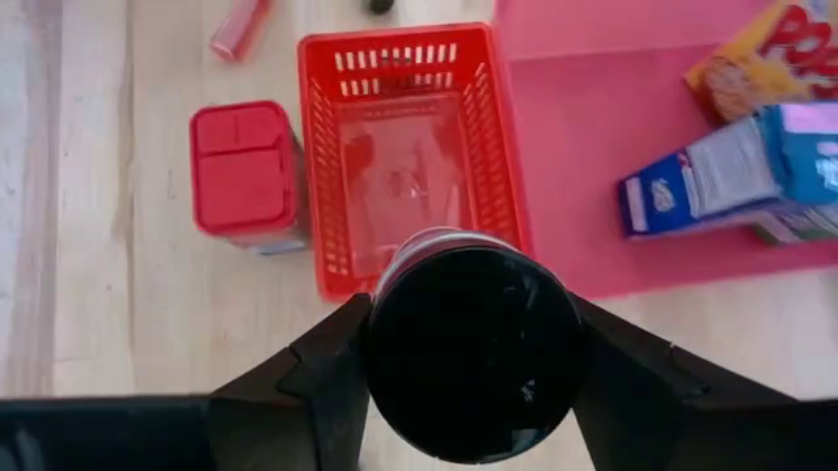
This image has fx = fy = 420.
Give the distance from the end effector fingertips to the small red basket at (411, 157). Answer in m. 0.199 m
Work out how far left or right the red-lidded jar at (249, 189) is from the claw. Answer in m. 0.092 m to the left
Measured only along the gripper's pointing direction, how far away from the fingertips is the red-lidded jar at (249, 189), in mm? 101 mm
